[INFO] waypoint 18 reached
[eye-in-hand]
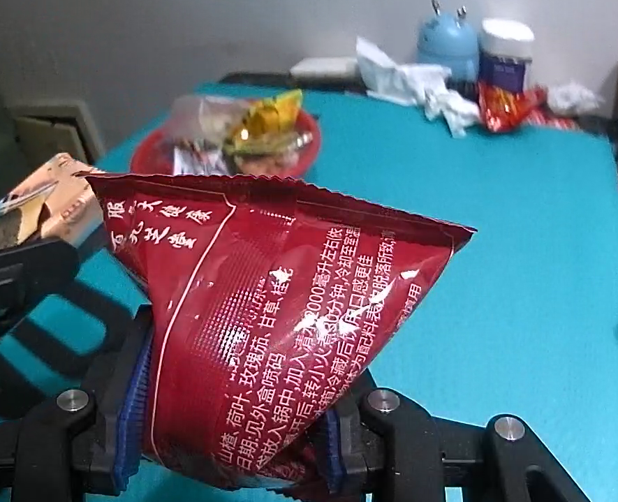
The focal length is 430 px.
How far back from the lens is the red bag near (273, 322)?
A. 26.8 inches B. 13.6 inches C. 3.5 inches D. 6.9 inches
C
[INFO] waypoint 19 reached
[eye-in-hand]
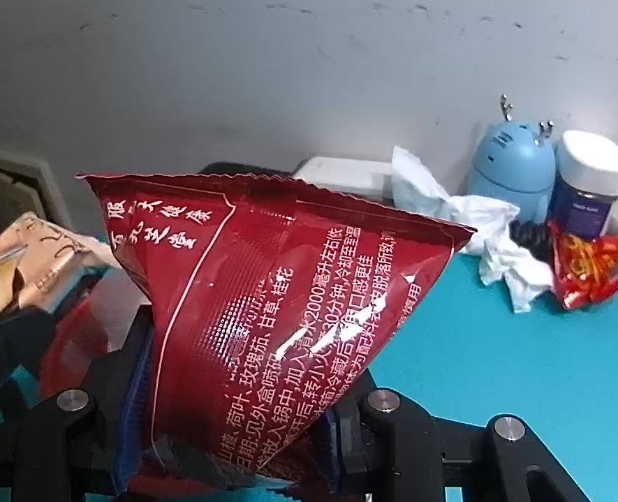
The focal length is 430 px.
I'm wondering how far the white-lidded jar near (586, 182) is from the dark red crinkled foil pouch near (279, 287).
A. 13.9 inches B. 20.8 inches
A
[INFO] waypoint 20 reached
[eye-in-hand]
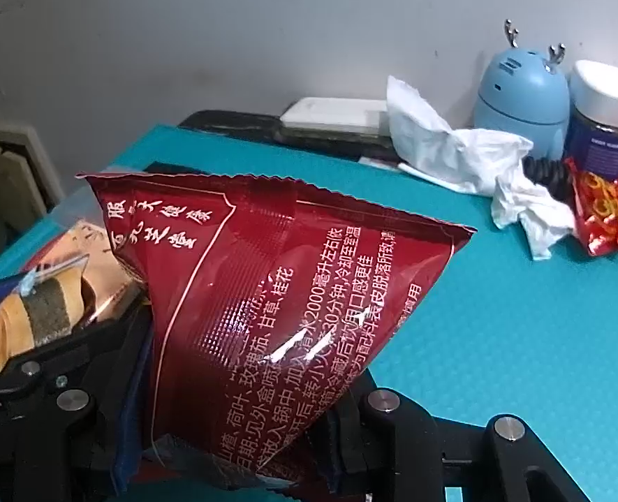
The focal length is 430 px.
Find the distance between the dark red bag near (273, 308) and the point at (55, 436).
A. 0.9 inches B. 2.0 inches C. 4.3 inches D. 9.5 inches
B
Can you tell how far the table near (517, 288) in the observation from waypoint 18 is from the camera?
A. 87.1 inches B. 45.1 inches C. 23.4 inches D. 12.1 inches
D
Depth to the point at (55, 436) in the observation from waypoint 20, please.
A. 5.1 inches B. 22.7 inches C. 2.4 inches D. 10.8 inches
C
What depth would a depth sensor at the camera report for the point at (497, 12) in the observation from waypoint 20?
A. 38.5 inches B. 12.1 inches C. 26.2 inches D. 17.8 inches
B
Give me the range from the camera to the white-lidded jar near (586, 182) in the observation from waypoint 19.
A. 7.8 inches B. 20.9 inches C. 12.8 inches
C
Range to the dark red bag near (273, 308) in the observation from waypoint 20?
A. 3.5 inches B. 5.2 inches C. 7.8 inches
A
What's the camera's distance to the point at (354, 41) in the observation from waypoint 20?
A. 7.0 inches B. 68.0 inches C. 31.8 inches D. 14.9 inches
D
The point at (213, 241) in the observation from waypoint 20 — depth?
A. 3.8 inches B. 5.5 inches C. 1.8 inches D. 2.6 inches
A
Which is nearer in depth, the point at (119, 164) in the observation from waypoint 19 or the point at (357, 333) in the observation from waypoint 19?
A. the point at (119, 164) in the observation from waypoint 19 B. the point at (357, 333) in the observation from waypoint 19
B
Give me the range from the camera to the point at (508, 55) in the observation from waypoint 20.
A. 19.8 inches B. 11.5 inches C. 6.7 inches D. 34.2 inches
B
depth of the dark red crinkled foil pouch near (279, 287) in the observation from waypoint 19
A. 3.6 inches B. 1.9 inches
A
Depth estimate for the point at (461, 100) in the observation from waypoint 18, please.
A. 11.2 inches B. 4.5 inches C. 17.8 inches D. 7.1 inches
C
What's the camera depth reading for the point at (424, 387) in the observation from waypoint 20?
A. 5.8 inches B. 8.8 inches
B
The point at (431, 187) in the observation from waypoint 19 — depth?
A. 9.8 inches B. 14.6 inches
B
